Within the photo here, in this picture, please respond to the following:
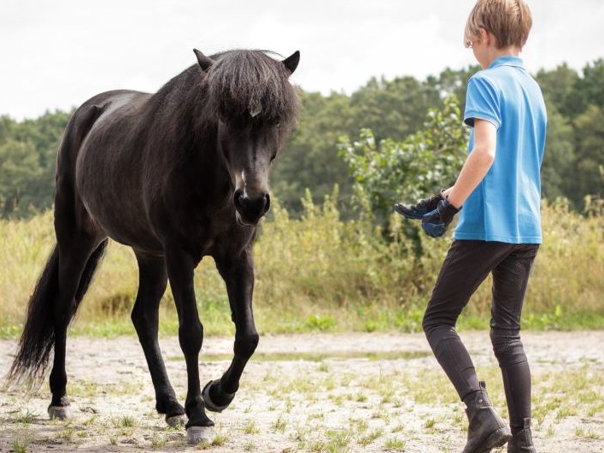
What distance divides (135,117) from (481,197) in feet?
9.54

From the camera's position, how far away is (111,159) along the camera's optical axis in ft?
19.9

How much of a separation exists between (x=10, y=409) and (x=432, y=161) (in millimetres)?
8951

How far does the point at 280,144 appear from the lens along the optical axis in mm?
4943

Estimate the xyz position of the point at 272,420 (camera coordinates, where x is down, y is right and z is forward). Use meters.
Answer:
(1.30, -0.19, 5.87)

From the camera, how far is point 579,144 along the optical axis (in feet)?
184

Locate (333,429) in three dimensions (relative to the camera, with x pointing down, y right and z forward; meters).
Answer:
(1.27, 0.20, 5.50)

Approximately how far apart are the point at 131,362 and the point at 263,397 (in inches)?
95.4

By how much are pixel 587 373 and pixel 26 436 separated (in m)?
5.02

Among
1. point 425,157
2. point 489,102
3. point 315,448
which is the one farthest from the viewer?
point 425,157

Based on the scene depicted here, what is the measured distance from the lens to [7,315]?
11768 millimetres

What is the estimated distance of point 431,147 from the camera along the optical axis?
1556cm

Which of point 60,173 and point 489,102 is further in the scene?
point 60,173

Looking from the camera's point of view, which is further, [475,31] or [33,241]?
[33,241]

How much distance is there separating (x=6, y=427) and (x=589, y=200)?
37.3 feet

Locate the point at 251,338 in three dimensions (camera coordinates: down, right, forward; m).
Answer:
(0.67, -0.30, 5.28)

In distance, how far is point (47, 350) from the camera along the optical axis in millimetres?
6638

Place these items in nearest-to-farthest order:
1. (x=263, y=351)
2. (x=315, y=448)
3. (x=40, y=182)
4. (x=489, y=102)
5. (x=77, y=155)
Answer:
(x=489, y=102) → (x=315, y=448) → (x=77, y=155) → (x=263, y=351) → (x=40, y=182)

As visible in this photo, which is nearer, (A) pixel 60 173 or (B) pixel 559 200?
(A) pixel 60 173

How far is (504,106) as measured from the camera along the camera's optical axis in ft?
13.3

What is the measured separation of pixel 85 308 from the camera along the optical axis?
40.4ft

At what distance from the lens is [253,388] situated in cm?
723

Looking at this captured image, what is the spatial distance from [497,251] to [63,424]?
326cm
